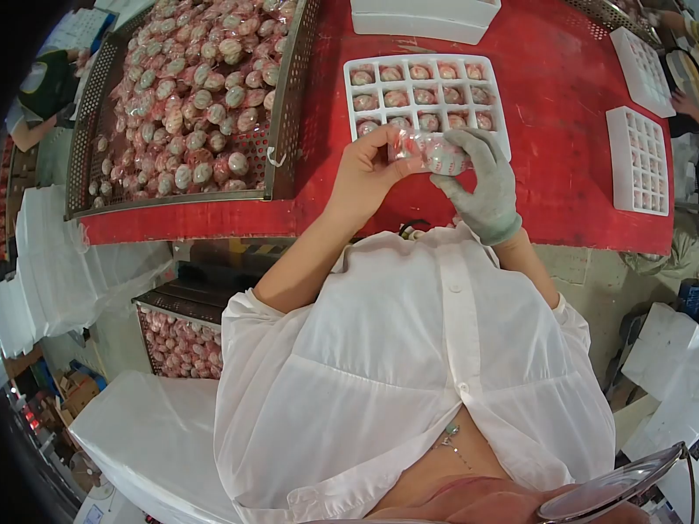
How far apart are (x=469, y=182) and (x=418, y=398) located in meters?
0.229

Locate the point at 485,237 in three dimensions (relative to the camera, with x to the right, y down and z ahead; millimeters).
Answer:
(153, -29, 277)

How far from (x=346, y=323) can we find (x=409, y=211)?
0.417m

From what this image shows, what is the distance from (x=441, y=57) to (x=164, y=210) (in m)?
0.806

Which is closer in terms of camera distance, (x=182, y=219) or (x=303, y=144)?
(x=303, y=144)

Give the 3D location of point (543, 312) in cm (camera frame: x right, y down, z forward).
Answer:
(17.3, 4.6, 19.5)

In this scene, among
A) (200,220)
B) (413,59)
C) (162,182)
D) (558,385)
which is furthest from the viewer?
(200,220)

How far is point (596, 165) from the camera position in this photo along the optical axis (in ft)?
1.575

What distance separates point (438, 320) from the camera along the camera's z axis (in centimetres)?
20.9

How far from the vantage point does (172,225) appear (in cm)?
65.8

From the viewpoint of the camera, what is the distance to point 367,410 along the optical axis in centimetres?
17.0

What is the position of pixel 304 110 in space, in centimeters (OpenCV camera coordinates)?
(-11.6, -34.7, 54.9)

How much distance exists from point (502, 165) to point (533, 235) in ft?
1.380

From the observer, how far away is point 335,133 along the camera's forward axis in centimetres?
56.3

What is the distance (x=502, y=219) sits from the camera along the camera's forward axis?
258 mm

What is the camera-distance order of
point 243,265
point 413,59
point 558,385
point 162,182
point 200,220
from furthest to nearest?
point 243,265 → point 200,220 → point 162,182 → point 413,59 → point 558,385

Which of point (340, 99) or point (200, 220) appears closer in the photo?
point (340, 99)

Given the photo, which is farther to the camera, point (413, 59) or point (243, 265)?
point (243, 265)

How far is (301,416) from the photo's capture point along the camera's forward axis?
171mm

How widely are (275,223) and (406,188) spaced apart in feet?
1.012

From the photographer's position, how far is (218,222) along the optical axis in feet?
2.075

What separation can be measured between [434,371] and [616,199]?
79.1 cm

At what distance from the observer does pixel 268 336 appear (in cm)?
27.2
